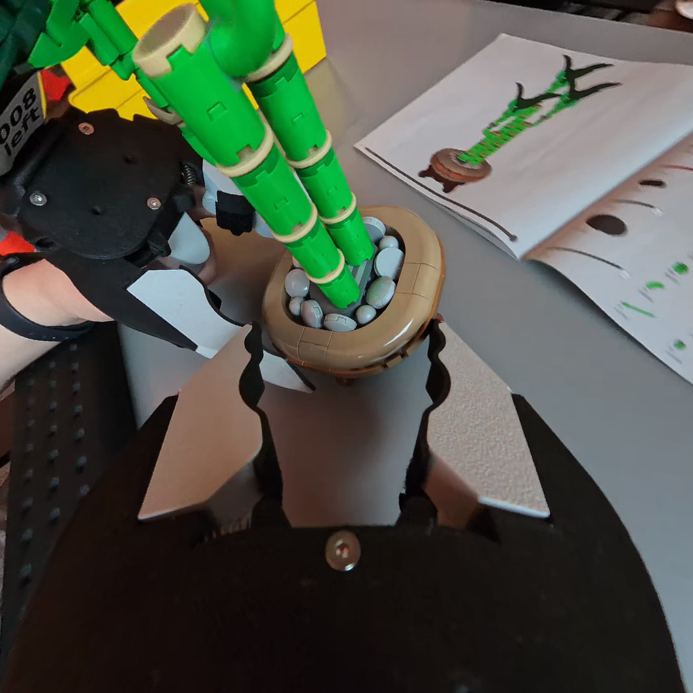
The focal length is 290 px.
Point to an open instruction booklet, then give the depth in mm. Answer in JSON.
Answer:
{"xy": [547, 147], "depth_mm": 208}

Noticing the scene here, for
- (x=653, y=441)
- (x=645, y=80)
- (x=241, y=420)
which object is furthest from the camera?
(x=645, y=80)

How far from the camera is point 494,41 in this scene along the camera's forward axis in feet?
0.918

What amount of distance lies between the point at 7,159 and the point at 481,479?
200 mm

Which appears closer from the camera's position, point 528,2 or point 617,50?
point 617,50

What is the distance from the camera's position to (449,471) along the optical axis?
67 millimetres

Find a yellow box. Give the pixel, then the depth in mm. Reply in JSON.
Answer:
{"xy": [300, 29], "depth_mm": 337}

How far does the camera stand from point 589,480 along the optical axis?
0.213 ft

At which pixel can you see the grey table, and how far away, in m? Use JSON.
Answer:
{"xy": [547, 375], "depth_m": 0.153}

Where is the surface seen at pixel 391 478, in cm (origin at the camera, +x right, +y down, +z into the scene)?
(2.4, 7.1, 15.6)

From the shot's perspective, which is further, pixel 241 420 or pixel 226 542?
pixel 241 420

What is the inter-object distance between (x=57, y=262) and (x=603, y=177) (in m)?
0.302

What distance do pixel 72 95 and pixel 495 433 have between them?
1.401 feet

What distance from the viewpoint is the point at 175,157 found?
147 millimetres

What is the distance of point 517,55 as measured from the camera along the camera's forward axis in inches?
10.29

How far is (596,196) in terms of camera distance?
0.598ft

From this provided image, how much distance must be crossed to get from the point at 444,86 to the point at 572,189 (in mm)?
176

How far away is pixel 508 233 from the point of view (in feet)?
0.620

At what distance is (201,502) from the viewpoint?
0.201ft

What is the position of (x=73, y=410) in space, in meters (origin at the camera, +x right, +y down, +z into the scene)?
(-0.203, 0.048, 0.219)
